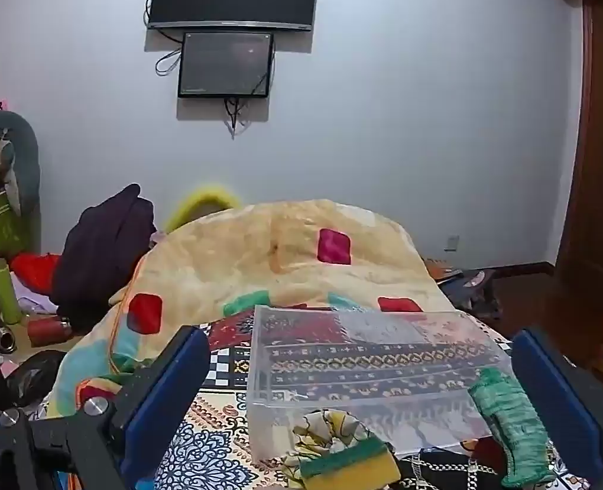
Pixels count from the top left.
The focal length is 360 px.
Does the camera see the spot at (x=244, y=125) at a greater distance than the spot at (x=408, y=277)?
yep
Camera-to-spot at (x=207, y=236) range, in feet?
approx. 2.9 feet
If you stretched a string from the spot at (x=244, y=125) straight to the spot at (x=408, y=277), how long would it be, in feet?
approx. 3.5 feet
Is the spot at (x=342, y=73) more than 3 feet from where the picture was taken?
yep
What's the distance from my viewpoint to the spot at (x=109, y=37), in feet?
approx. 4.3 feet
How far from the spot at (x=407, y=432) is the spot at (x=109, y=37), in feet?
approx. 5.9 feet
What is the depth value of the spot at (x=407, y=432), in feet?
approx. 0.9 feet
